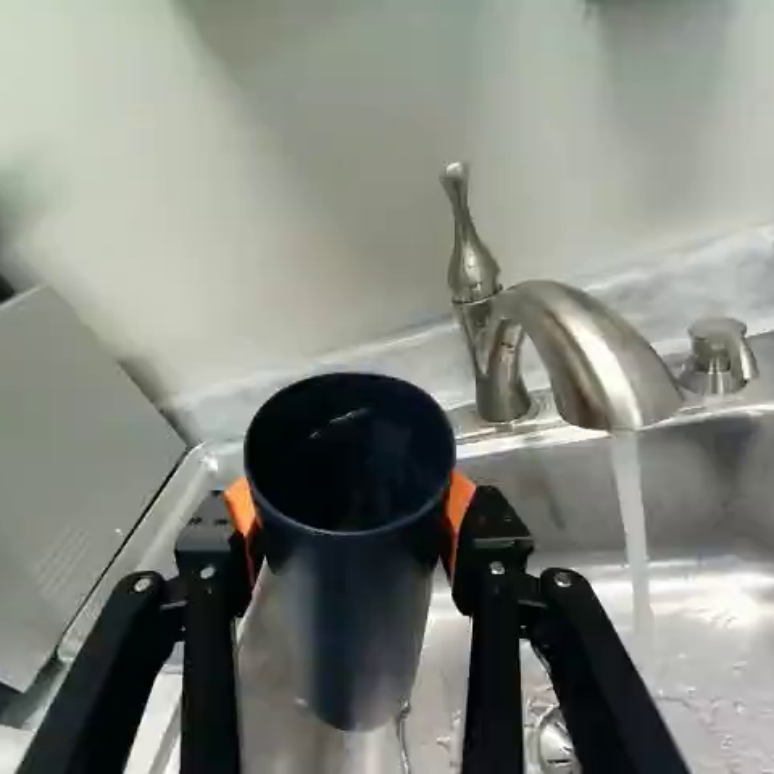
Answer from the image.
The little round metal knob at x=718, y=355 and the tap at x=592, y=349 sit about 28 cm from each other.
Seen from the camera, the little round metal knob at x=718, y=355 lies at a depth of 35 cm.
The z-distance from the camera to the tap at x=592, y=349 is 19 cm.
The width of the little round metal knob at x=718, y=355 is 6 cm.
